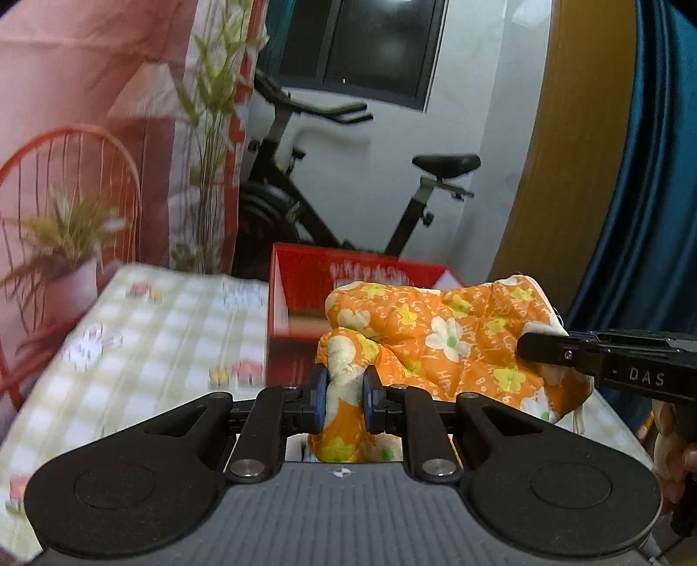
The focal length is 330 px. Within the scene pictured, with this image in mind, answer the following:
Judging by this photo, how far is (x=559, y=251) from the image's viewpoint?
797mm

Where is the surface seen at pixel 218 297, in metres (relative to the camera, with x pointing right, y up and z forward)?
(-0.230, -0.004, 0.572)

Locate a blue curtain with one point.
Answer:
(644,174)

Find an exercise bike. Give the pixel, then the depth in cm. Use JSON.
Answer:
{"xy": [300, 201], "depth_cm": 117.9}

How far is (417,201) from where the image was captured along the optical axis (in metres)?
1.117

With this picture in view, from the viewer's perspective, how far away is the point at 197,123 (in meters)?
0.698

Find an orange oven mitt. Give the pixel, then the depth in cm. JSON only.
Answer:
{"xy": [453, 339], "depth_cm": 20.1}

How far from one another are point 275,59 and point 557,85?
1293 millimetres

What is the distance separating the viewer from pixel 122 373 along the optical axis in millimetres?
353

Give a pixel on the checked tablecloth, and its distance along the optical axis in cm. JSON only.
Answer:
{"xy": [144, 344], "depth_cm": 41.1}

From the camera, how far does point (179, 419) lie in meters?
0.079

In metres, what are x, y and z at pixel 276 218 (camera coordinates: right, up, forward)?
(-0.250, 0.285, 1.184)

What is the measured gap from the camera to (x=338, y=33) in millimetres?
1188

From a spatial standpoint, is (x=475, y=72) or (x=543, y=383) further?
(x=475, y=72)

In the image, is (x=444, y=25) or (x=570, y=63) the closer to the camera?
(x=570, y=63)

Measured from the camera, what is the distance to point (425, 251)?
149.0 centimetres

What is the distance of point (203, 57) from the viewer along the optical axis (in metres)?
0.589

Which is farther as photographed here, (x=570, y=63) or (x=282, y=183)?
(x=282, y=183)

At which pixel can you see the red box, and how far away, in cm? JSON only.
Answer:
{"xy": [305, 284], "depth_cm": 52.6}

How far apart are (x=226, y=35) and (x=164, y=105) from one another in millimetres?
313

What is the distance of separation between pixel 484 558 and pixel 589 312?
3.596 feet

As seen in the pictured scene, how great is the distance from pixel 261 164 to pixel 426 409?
1.201 metres
